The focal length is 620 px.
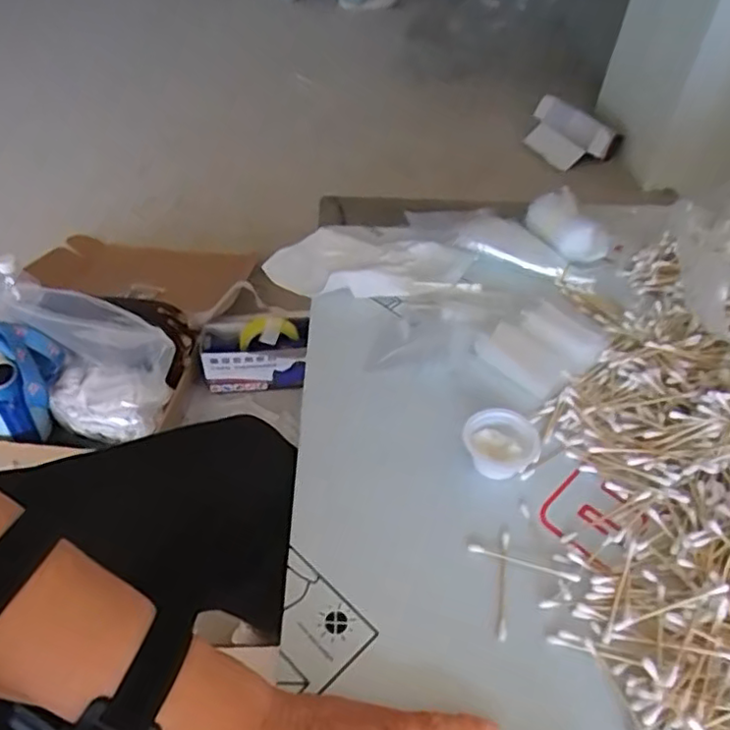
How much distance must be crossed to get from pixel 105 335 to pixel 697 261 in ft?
2.323

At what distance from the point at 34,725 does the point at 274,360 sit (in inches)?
30.70

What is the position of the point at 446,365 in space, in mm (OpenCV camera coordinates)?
(68, 0, 519)

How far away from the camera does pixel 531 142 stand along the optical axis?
5.802ft

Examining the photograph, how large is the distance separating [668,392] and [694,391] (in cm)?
1.8

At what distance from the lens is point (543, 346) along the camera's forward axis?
1.742 feet

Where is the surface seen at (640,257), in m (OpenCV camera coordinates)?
(0.262, -0.102, 0.595)

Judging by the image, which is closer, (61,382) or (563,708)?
(563,708)

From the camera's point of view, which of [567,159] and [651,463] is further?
[567,159]

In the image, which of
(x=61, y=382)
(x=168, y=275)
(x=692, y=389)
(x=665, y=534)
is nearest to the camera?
(x=665, y=534)

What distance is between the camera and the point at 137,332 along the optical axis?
2.667 feet

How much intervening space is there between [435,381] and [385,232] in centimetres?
21.9

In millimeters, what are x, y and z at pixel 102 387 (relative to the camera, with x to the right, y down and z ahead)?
(-389, 33, 929)

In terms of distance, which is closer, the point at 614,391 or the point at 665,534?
the point at 665,534

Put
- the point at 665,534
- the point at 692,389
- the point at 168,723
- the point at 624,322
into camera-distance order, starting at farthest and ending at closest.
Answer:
1. the point at 624,322
2. the point at 692,389
3. the point at 665,534
4. the point at 168,723

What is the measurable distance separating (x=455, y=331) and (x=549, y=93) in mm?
1346

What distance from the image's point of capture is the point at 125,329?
811 millimetres

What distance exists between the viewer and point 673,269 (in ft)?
1.917

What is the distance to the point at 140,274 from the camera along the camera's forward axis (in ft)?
4.507

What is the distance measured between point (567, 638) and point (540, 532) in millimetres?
72

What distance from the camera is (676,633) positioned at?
37.2 centimetres

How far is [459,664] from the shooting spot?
0.371 meters

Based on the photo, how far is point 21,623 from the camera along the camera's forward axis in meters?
0.271
